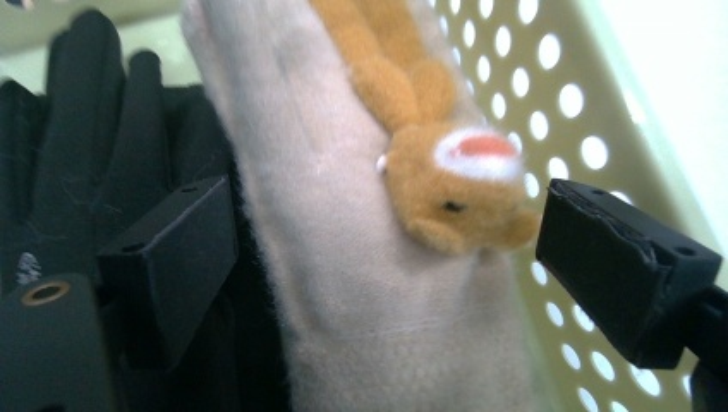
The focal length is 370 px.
> Need depth of point [653, 376] from the camera. In inches, please. Reply in plain English.
Close to 3.6 inches.
> Need depth of point [612, 145] from the camera. In inches, please. Reply in plain English.
Close to 3.7 inches.
> Need depth of point [143, 325] from the camera. In inches, please. Reply in plain English.
Close to 2.7 inches.
> Need depth of point [569, 102] from the camera. In inches, please. Reply in plain English.
Close to 4.1 inches.
> Need depth of point [570, 393] from the camera. In inches, please. Reply in plain English.
Close to 5.4 inches.
> Need depth of point [696, 115] from the camera. In inches, please. Reply in plain English.
Close to 6.9 inches.
> How far is point [33, 60] located from point [612, 145] (inches)? Reply in plain English.
Roughly 9.1 inches.
> From this vantage point, how far off is point [33, 60] (inches)? Reply in plain English.
Close to 6.6 inches.
